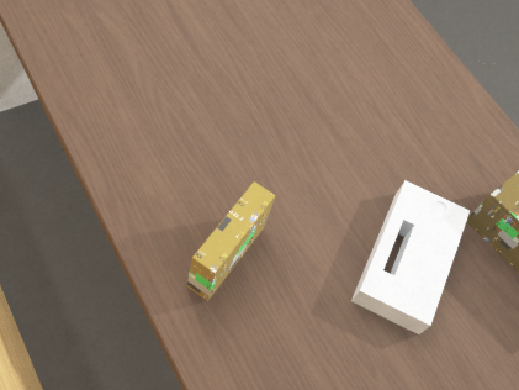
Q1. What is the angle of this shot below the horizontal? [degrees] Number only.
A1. 59

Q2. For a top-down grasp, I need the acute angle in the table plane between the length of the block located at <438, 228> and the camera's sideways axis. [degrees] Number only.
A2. 65

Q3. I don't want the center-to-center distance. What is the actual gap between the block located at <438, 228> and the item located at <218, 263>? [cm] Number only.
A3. 14

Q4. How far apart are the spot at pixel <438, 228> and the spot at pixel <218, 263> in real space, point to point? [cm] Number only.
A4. 31

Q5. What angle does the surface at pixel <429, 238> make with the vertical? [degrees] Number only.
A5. 90

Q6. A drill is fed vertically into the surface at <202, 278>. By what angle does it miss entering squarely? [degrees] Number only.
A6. 90

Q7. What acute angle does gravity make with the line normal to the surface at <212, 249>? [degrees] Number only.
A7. 0

